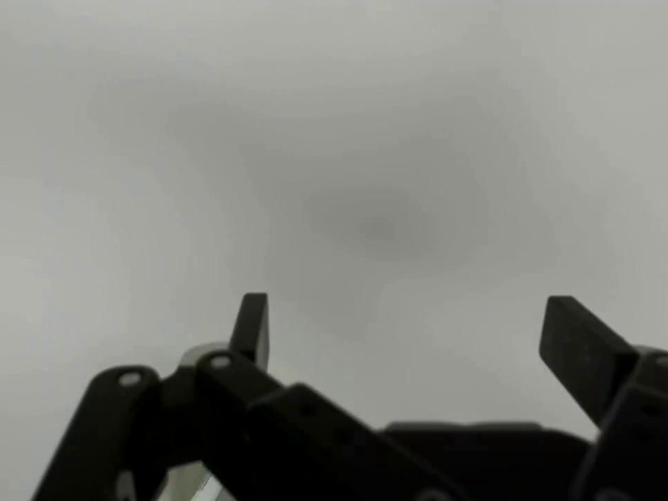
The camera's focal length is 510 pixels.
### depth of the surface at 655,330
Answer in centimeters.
around 33.7 centimeters

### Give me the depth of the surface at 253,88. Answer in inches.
around 12.9 inches

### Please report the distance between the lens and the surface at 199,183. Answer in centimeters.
around 35.2 centimeters

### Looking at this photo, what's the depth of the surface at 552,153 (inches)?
around 12.5 inches

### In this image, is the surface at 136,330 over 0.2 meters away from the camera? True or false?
true

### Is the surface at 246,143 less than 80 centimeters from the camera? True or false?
true

